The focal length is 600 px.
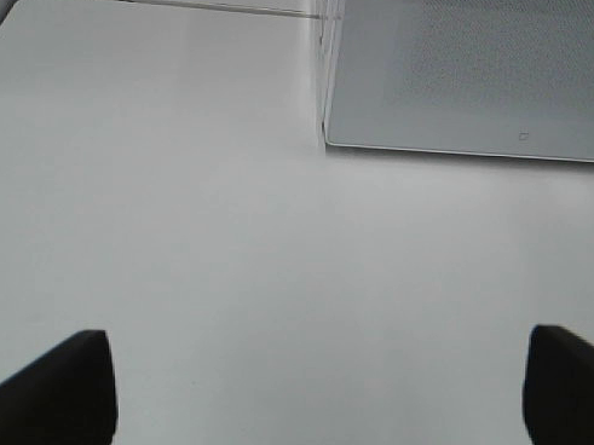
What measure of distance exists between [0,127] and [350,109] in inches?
11.55

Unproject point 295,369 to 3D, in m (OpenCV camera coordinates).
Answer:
(-0.001, 0.092, 0.374)

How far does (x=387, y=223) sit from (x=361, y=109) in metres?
0.09

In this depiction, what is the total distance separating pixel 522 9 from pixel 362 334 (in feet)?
0.78

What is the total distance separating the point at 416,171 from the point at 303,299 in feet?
0.52

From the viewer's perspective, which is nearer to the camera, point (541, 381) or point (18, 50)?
point (541, 381)

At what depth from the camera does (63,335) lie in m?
0.39

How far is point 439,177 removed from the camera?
48.9 centimetres

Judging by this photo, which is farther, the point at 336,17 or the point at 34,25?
the point at 34,25

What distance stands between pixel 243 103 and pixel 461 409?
1.067ft

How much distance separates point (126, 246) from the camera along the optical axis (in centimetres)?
43.5

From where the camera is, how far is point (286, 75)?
0.57 metres

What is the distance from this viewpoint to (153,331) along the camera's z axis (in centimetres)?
38.9

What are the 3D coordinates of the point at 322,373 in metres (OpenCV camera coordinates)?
(0.016, 0.094, 0.373)

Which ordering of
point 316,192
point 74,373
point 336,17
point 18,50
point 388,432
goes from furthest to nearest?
point 18,50 → point 316,192 → point 336,17 → point 388,432 → point 74,373

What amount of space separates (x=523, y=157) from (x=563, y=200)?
0.05m

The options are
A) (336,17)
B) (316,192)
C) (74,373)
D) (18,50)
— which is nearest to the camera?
(74,373)

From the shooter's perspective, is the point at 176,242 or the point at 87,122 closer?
the point at 176,242

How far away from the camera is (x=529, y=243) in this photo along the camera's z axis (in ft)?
1.46

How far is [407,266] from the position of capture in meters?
0.43

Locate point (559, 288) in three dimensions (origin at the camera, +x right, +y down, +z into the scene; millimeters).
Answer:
(187, 47, 420)

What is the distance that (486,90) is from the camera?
1.441 ft

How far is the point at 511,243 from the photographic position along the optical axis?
0.45 metres
